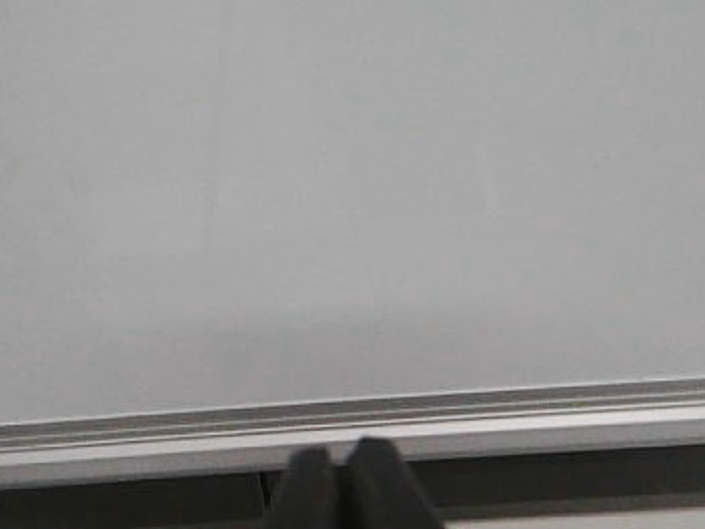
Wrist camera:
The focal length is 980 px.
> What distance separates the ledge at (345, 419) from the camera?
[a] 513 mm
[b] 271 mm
b
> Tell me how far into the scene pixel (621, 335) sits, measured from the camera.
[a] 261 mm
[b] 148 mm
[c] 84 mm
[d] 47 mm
a
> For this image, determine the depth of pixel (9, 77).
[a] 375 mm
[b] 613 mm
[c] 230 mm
c
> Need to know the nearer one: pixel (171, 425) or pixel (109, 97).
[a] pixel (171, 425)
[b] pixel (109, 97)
b
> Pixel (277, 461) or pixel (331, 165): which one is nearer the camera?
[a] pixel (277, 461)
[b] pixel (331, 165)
b
